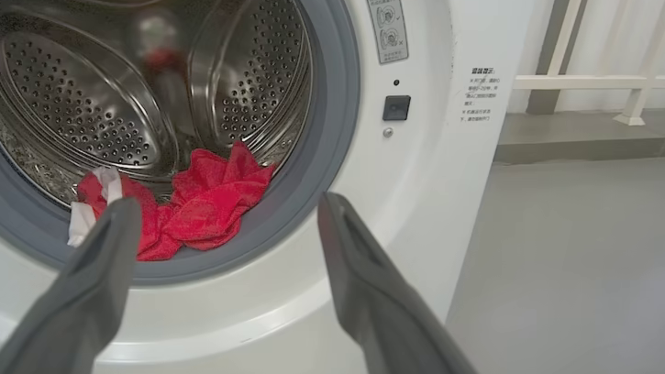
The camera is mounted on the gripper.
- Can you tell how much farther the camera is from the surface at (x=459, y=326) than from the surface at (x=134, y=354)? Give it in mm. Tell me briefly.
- About 459mm further away.
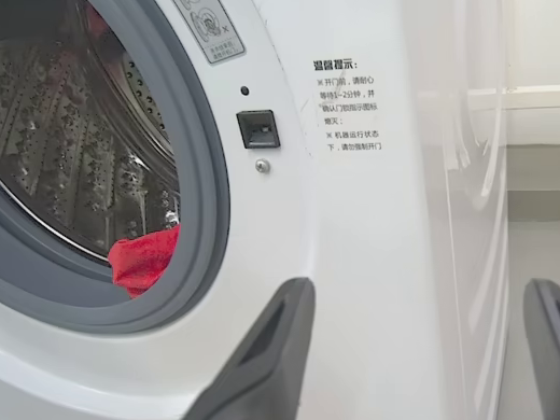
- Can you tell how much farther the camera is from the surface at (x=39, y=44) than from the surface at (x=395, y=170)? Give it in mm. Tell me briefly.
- About 483mm further away.
